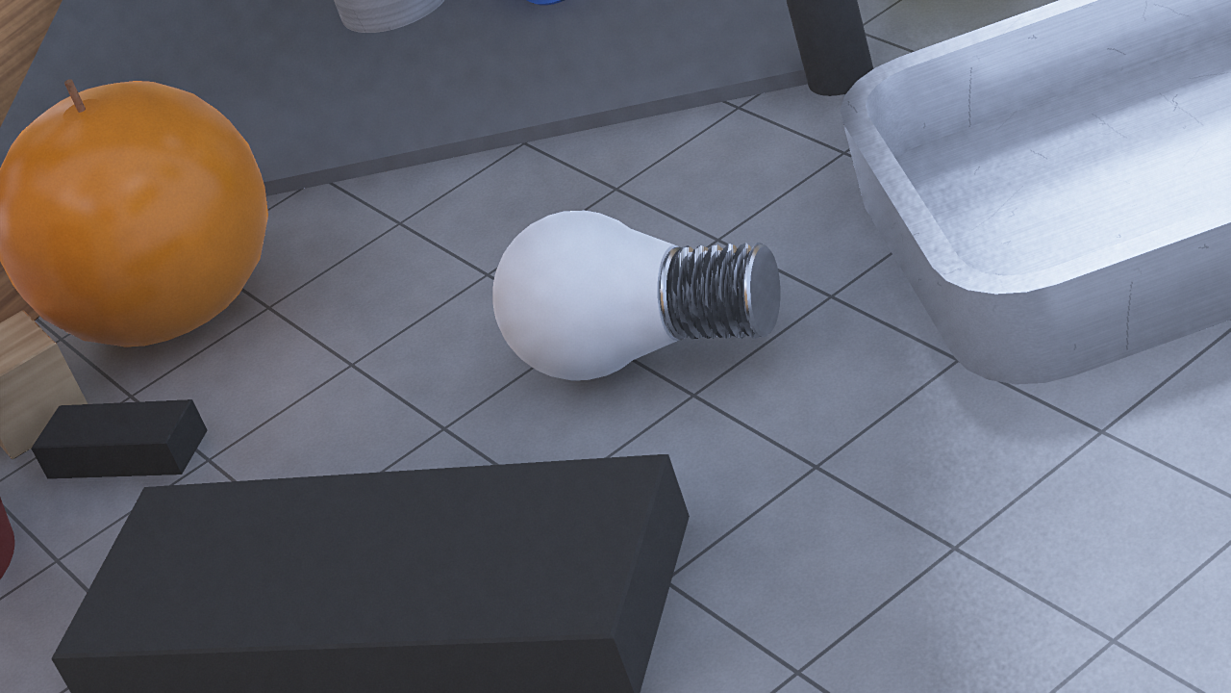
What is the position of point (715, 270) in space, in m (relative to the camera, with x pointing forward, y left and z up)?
(0.625, -0.027, 0.020)

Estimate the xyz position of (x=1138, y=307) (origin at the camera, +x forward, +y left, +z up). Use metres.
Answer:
(0.596, -0.133, 0.010)

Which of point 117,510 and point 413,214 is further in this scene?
point 413,214

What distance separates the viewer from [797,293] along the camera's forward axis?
2.182 ft

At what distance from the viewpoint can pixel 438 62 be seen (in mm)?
821

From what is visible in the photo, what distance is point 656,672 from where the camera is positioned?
55.9cm

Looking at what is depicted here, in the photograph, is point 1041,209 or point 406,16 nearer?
point 1041,209

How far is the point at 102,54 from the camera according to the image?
2.951 ft

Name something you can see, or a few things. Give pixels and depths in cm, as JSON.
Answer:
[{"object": "block", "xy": [119, 439], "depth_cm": 67.6}]

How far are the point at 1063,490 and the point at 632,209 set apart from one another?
0.199 m

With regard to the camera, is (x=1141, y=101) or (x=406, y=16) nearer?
(x=1141, y=101)

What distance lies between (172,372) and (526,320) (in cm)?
14.2

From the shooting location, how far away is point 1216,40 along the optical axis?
27.69 inches

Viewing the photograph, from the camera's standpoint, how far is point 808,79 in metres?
0.746

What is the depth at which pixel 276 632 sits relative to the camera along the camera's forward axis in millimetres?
573

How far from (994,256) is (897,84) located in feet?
0.228

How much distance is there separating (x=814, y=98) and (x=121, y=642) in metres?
0.288

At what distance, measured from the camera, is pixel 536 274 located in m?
0.631
